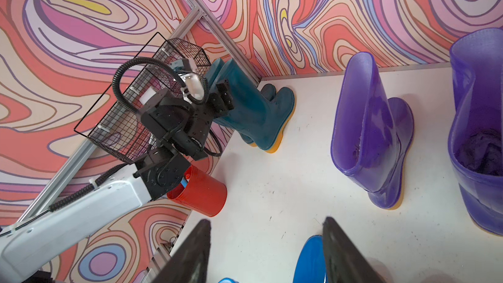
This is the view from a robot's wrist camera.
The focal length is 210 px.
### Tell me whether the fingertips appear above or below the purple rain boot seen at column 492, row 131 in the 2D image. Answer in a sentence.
The fingertips appear below the purple rain boot seen at column 492, row 131 in the 2D image.

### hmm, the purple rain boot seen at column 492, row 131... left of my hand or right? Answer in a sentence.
It's right for the purple rain boot seen at column 492, row 131.

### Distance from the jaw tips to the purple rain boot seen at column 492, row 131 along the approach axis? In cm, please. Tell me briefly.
Around 19.4 cm to go.

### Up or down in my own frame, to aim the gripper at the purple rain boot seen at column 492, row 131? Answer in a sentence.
For pointing at the purple rain boot seen at column 492, row 131, the required vertical shift in the gripper's own frame is down.

